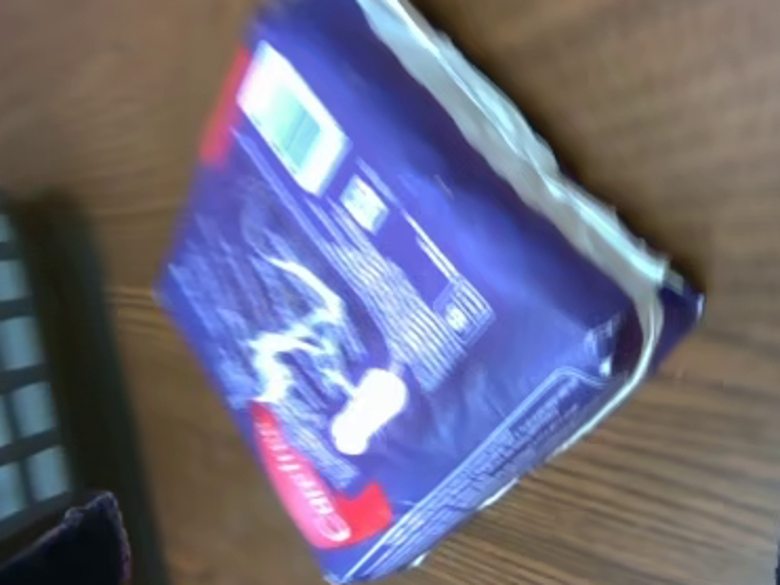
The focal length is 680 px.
What is the separation between the fingertips and the barcode seen at (289, 114)? No need to be exact. Use a full sentence. Measured from the fingertips, the barcode seen at (289, 114) is 4 inches away.
